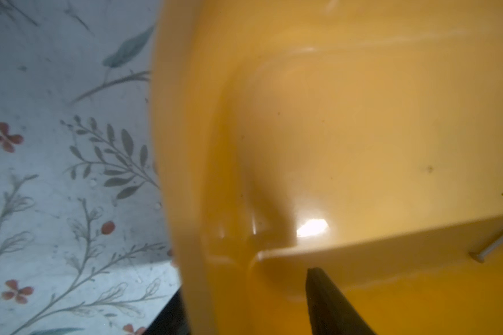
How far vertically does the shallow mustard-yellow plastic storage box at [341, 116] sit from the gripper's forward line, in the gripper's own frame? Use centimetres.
In the tool frame, the up-or-down offset from the tool line to the shallow mustard-yellow plastic storage box at [341, 116] is 6.7 cm up.
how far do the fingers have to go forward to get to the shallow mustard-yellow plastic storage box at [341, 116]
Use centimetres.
The axial distance from the jaws to the shallow mustard-yellow plastic storage box at [341, 116] is 3.5 cm.
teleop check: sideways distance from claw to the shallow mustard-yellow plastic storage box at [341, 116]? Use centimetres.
The off-center distance of the shallow mustard-yellow plastic storage box at [341, 116] from the gripper centerline is 4.4 cm to the right.
